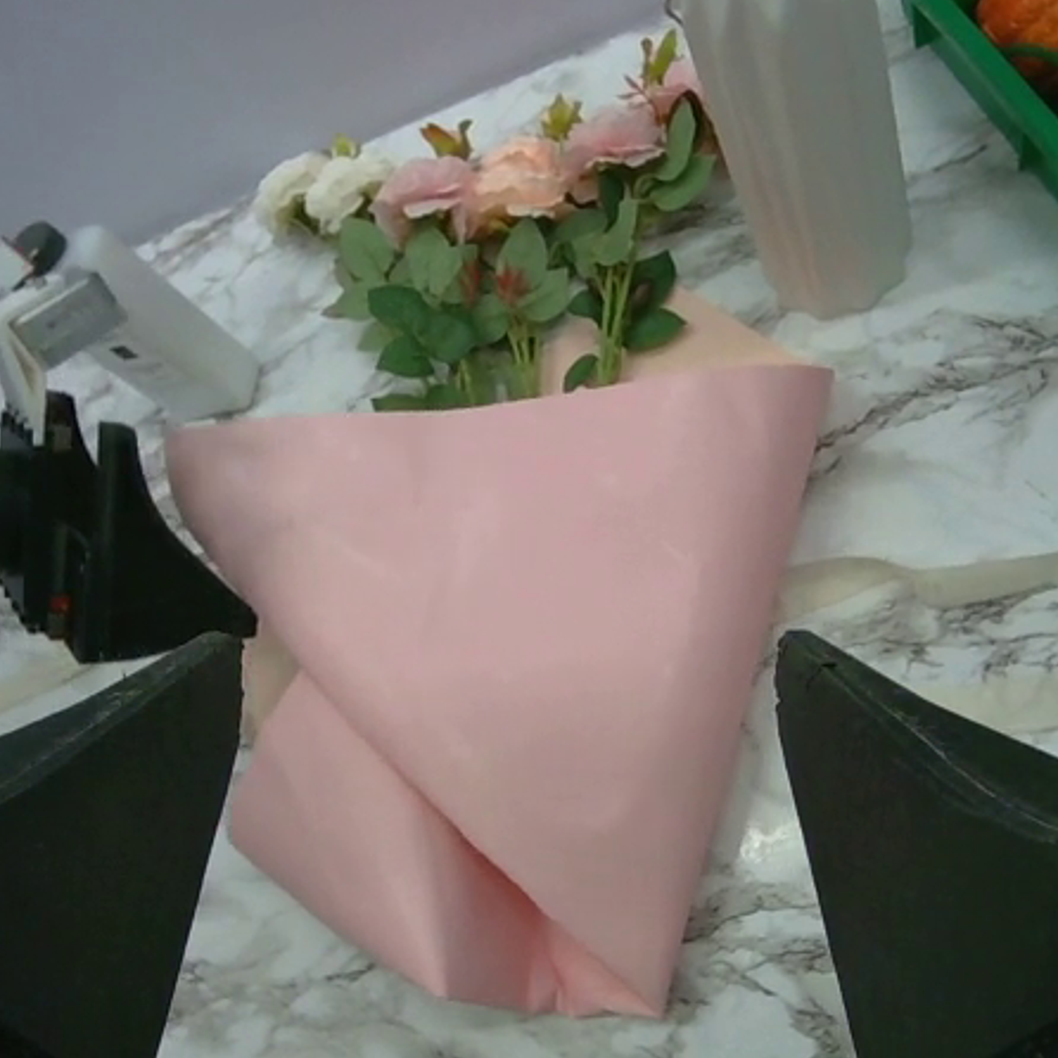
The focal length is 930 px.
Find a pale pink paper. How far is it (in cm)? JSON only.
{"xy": [518, 596], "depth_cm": 43.4}
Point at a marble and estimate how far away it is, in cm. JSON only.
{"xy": [1014, 418], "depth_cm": 45.5}
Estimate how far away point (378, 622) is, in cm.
44.0
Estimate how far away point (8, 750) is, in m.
0.098
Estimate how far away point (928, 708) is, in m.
0.108
